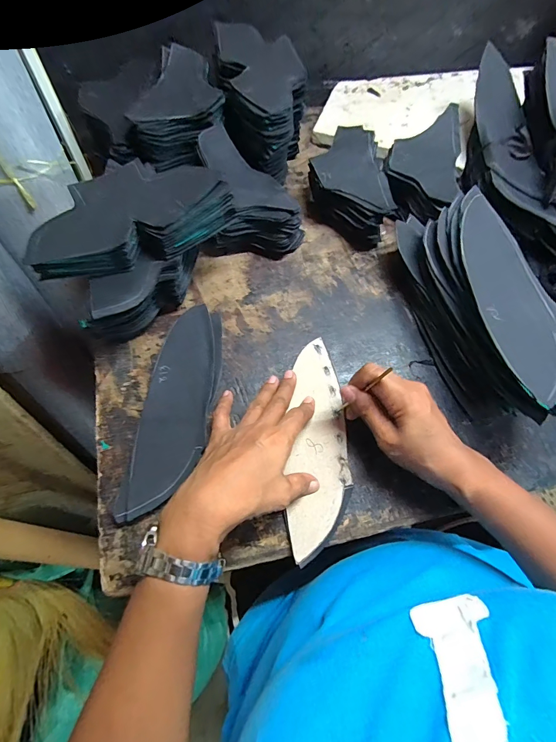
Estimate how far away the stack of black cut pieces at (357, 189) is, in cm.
45.1
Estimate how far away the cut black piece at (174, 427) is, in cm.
35.7
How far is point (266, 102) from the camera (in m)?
0.41
